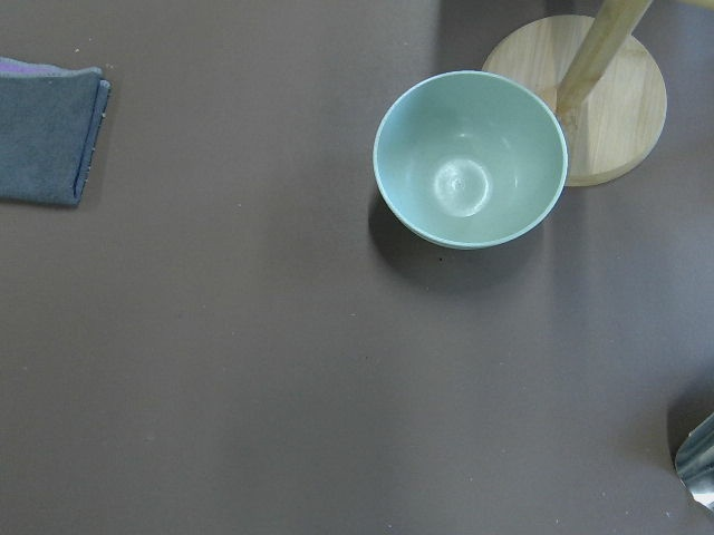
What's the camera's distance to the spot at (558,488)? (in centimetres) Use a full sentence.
The spot at (558,488) lies at roughly 35.9 cm from the camera.
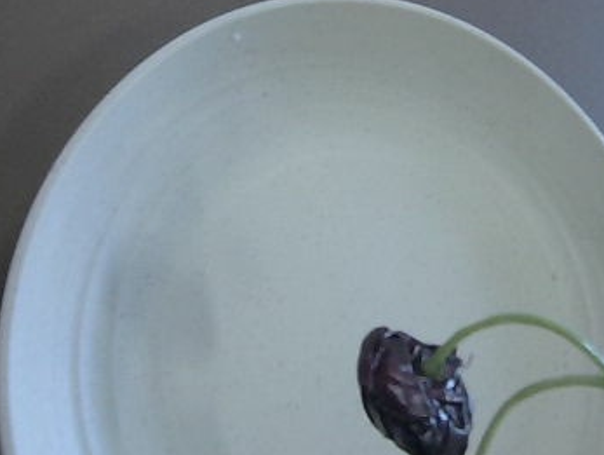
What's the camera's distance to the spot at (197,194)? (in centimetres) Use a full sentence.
The spot at (197,194) lies at roughly 23.9 cm from the camera.
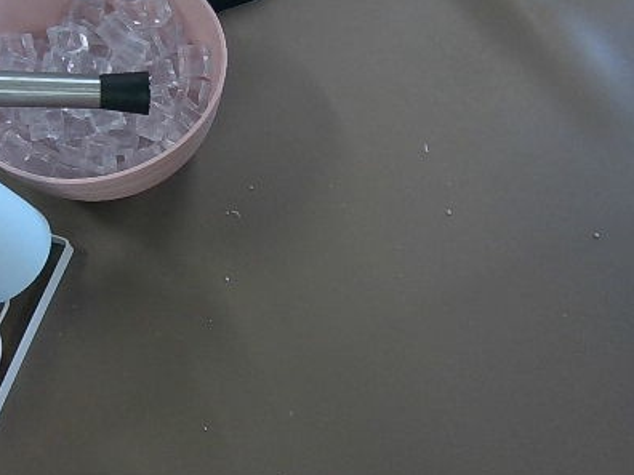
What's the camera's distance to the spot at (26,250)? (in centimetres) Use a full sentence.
The spot at (26,250) lies at roughly 46.6 cm from the camera.
